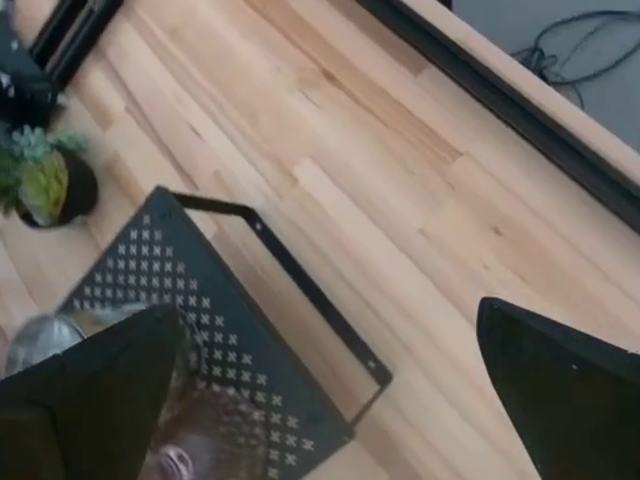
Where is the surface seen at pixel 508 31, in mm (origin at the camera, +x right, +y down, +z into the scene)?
(493, -548, 1165)

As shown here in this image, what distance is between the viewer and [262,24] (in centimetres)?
44.7

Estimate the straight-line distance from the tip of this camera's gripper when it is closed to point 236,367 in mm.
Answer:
193

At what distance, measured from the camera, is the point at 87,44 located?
527 mm

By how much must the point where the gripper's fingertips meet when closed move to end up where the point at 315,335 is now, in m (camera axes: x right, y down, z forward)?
(-0.008, 0.071, 0.299)

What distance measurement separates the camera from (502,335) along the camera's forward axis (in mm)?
98

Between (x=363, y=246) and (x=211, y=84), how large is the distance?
0.25 m

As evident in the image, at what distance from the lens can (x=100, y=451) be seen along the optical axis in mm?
69

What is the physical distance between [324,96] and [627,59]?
101.9 cm

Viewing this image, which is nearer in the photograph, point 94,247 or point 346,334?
point 346,334

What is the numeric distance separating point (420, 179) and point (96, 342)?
0.34 meters

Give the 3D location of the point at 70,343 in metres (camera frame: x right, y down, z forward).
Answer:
(-0.132, 0.055, 0.218)

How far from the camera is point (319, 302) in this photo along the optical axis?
0.41 m

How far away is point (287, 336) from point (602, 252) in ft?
0.89

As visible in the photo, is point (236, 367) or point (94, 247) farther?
point (94, 247)

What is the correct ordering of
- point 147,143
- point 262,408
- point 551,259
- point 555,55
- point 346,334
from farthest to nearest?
point 555,55 → point 147,143 → point 346,334 → point 551,259 → point 262,408

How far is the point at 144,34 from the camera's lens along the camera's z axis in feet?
1.65

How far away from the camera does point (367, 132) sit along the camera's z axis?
40.1 centimetres

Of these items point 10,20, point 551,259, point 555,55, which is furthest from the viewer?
point 555,55

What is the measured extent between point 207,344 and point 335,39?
30.8 centimetres

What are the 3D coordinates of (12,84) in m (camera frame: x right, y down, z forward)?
(-0.388, -0.196, 0.514)

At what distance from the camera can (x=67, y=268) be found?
20.75 inches

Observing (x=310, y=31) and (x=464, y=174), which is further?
(x=310, y=31)

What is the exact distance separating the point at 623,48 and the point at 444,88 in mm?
987

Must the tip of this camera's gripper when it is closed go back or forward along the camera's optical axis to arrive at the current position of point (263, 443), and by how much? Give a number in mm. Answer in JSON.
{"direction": "forward", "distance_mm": 159}

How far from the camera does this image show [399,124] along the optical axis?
39.1cm

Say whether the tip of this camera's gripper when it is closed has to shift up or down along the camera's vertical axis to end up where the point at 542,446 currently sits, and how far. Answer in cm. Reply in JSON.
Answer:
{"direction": "down", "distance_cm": 2.1}
